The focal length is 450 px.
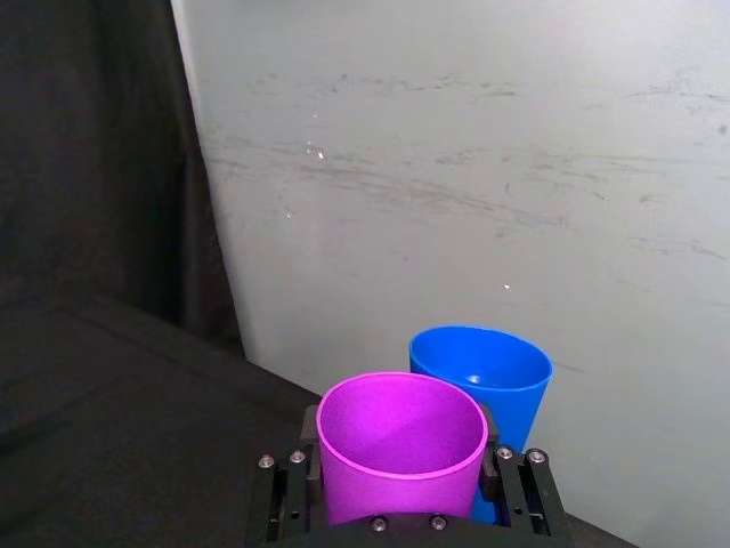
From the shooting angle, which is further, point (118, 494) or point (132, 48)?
point (132, 48)

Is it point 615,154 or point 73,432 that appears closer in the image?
point 73,432

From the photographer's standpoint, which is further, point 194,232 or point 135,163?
point 194,232

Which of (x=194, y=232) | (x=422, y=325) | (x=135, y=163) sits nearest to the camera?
(x=422, y=325)

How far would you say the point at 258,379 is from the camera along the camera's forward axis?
481 mm

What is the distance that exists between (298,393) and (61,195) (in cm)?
52.1

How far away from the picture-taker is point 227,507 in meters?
0.34

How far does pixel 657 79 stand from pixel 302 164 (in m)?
0.50

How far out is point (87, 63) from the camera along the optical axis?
672 mm

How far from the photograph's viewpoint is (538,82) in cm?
48.3

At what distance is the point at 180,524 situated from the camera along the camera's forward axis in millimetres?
323

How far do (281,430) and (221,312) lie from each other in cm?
56.6

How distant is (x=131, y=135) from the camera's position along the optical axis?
2.459 feet

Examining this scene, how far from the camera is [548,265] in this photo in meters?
0.55

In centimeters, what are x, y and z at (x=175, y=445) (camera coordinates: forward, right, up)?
(39.4, -16.7, -15.1)

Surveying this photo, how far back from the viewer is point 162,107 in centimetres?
78.6

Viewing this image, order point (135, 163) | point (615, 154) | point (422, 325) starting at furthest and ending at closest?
point (135, 163) → point (422, 325) → point (615, 154)

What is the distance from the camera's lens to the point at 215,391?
1.521ft

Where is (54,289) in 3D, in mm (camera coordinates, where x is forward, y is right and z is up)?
(694, -484, -23)

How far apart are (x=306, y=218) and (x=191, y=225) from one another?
0.26m

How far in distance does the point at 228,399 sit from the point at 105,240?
46.2 cm

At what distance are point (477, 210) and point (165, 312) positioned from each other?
2.081 feet

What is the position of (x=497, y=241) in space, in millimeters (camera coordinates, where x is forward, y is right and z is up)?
(574, 171, 42)
